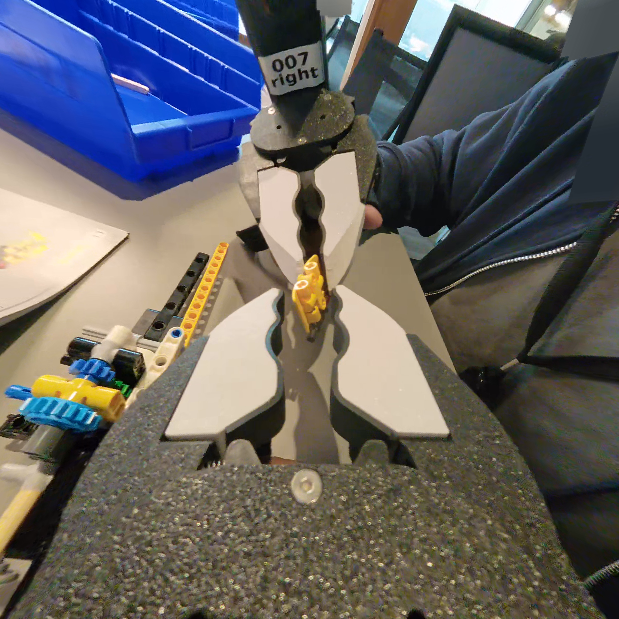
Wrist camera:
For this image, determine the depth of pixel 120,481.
5.4cm or so.
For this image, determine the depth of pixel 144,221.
22.7cm or so.
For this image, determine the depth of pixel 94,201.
22.1cm or so.
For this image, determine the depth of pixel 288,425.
16.1cm or so.
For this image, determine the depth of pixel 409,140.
68.2cm or so.
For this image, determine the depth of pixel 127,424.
6.5cm or so.
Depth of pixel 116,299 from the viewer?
17.5cm.
